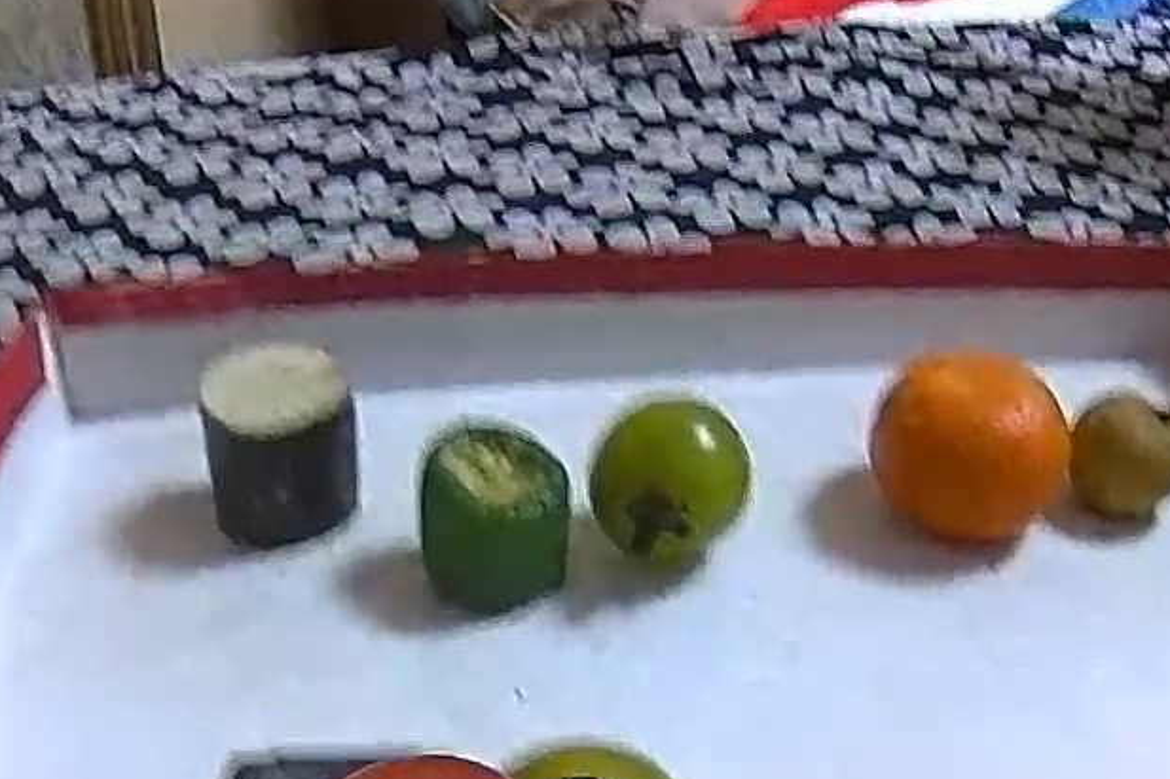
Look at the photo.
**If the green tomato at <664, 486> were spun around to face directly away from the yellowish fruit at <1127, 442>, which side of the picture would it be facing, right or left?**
left

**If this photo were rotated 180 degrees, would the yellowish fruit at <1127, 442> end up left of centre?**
yes

